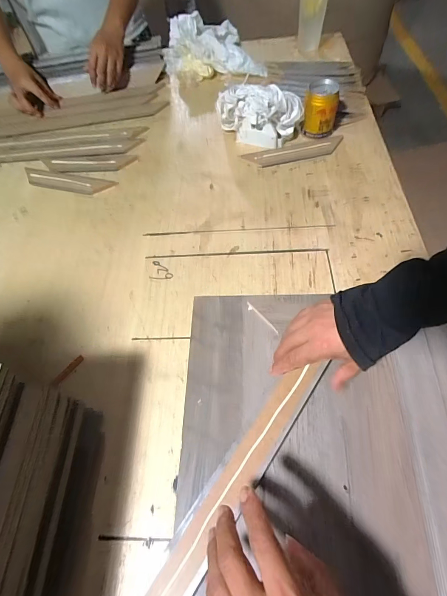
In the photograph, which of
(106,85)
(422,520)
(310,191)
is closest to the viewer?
(422,520)

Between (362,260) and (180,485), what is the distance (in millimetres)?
414

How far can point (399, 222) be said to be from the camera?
0.52m

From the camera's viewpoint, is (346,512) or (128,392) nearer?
(346,512)

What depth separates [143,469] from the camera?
371 millimetres

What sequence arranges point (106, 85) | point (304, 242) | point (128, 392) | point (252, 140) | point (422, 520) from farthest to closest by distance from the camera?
point (106, 85), point (252, 140), point (304, 242), point (128, 392), point (422, 520)

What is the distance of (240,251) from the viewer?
0.52 meters

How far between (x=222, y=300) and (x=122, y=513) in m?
0.30

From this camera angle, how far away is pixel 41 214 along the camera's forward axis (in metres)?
0.60

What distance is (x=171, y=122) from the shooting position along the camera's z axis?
2.363ft

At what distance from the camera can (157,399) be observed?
1.338ft

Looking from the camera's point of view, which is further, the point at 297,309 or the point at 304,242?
the point at 304,242

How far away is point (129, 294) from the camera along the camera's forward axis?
1.620 feet

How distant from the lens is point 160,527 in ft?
1.11

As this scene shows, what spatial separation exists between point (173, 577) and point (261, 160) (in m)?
0.65

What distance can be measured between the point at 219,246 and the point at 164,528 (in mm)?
399

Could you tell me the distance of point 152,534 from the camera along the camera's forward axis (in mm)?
335

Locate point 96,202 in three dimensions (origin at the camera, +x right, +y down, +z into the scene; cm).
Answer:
(-25.1, -18.7, 59.7)

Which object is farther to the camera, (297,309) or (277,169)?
(277,169)

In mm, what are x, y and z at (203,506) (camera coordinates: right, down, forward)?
(-21, 224, 325)

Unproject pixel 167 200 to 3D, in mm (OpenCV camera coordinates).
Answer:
(-111, -192, 596)

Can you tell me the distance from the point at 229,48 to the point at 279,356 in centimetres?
82.3

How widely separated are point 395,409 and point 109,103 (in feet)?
2.90
